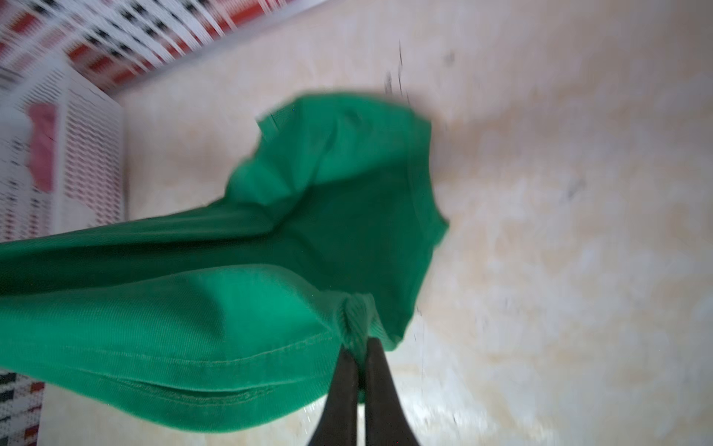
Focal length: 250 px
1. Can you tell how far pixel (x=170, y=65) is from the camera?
~0.531 metres
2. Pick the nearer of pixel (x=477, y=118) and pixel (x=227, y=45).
pixel (x=477, y=118)
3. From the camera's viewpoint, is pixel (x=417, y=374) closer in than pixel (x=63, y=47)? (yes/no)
yes
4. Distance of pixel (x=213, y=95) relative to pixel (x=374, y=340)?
~0.496 metres
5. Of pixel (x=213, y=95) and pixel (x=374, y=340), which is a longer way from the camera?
pixel (x=213, y=95)
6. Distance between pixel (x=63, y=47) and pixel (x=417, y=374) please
~0.830 metres
